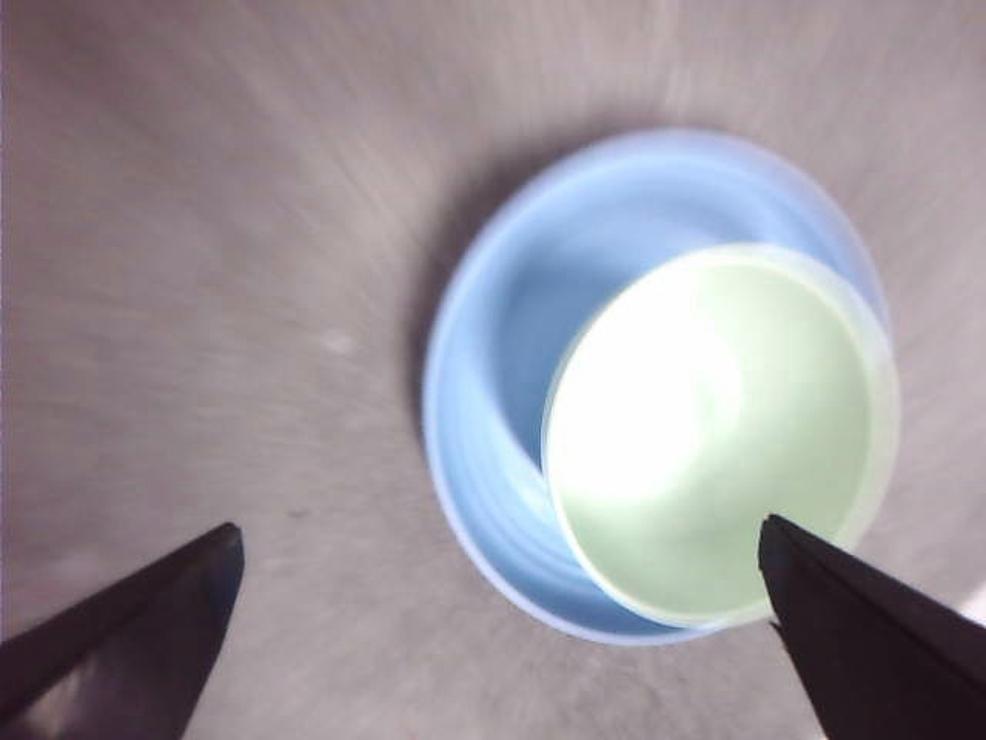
**Before grasping the bowl seen at (718, 432), should you move the gripper right? Answer yes or no.**
Yes

**Compute the distance along the gripper's forward axis from the finger tips to the plate seen at (509, 355). No need to be exact. Answer in a sentence.**
Ignoring sideways offset, the plate seen at (509, 355) is ahead of the fingertips along the approach axis by 0.16m.

**aim check on the plate seen at (509, 355), tolerance 0.049m
Answer yes or no.**
Yes

